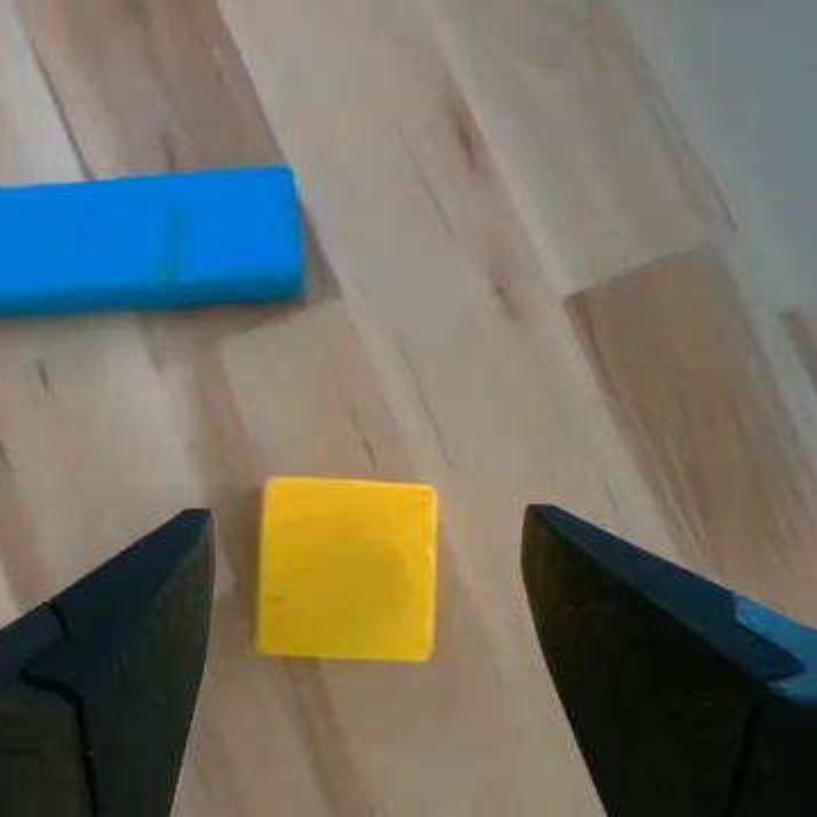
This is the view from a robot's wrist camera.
Question: Judging by the photo, is the blue bar more to the left or more to the right than the yellow cube at pixel (x=343, y=570)?
Answer: left

Question: Does a forward move of 8 cm leave the gripper's fingertips short of the blue bar? Write 1 for yes and 0 for no.
Answer: 0

Question: For the gripper to avoid the blue bar, is the correct image-space direction down or up?
Answer: down

Question: In the image, to move the yellow cube at pixel (x=343, y=570) to the blue bar, is the direction down or up?
Answer: up

